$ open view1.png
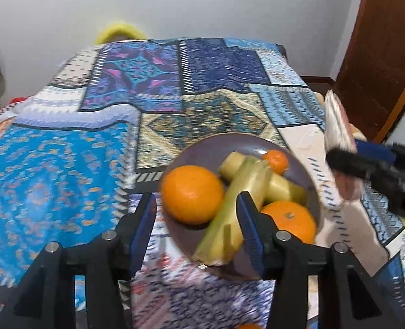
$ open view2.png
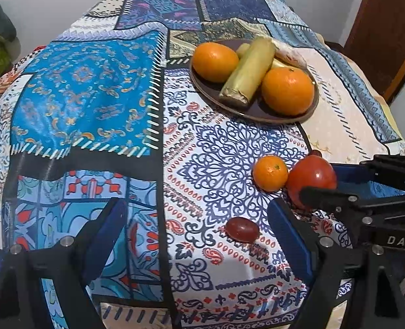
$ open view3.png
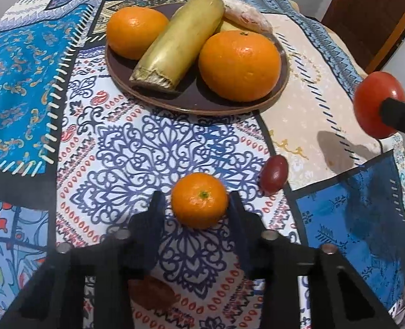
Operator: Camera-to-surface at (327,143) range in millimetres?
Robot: The image puts the surface at (327,143) at a depth of 171 mm.
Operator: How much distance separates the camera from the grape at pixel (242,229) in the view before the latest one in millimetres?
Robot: The distance from the camera to the grape at pixel (242,229) in the view before the latest one is 150 mm.
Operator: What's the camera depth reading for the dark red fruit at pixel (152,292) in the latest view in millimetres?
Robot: The camera depth at the dark red fruit at pixel (152,292) in the latest view is 96 mm.
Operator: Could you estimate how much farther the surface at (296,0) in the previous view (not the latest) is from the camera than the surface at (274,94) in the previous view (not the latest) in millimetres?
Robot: The depth of the surface at (296,0) in the previous view (not the latest) minus the depth of the surface at (274,94) in the previous view (not the latest) comes out to 904 mm.
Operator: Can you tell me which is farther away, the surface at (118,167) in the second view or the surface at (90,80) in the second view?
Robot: From the camera's viewpoint, the farther of the surface at (118,167) in the second view and the surface at (90,80) in the second view is the surface at (90,80) in the second view.
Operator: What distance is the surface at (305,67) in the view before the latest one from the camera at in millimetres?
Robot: Looking through the camera, the surface at (305,67) in the view before the latest one is about 244 mm away.
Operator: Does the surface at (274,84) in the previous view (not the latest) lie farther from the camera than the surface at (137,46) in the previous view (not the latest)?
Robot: no
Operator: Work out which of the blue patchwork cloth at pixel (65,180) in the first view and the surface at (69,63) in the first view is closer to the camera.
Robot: Of the blue patchwork cloth at pixel (65,180) in the first view and the surface at (69,63) in the first view, the lower depth value goes to the blue patchwork cloth at pixel (65,180) in the first view.
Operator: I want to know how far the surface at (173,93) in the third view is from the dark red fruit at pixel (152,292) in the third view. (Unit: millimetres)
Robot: The direct distance between the surface at (173,93) in the third view and the dark red fruit at pixel (152,292) in the third view works out to 146 mm.
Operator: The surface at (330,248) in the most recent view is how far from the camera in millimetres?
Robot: The range from the camera to the surface at (330,248) in the most recent view is 68 mm.
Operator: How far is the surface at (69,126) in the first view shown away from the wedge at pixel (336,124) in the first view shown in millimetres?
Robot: The real-world distance between the surface at (69,126) in the first view shown and the wedge at pixel (336,124) in the first view shown is approximately 350 mm.
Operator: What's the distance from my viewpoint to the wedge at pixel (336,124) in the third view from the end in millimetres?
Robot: Measured from the camera, the wedge at pixel (336,124) in the third view from the end is 129 mm away.
